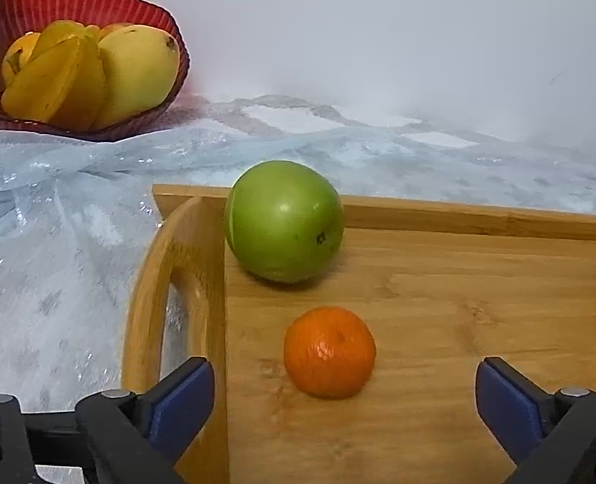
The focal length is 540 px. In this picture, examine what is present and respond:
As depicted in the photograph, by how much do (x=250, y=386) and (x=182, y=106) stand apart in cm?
39.6

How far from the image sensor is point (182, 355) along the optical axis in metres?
0.217

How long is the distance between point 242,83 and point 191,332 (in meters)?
0.454

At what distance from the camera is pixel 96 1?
49.0 centimetres

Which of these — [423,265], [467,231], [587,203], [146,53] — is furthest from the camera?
[587,203]

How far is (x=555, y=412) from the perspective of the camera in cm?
9.7

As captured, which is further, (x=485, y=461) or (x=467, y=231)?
(x=467, y=231)

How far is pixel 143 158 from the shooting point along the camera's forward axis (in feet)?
1.191

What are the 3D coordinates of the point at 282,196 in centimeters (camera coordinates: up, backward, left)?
(2.1, -24.4, 0.7)

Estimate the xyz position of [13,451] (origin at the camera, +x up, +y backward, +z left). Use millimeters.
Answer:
(-34, -75, 47)

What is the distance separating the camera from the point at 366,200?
0.325 metres

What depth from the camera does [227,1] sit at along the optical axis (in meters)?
0.566

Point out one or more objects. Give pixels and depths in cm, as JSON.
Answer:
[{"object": "mango", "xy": [136, 72], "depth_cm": 40.7}, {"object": "green apple", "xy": [283, 221], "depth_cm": 24.2}, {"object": "wooden tray", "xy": [446, 451], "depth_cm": 19.6}, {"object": "small tangerine", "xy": [328, 351], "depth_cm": 20.0}]

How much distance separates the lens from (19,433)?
82 millimetres

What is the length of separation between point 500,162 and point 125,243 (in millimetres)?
369

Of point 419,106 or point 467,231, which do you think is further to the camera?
point 419,106

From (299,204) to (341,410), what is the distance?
9.3cm

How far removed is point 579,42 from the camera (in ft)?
2.002
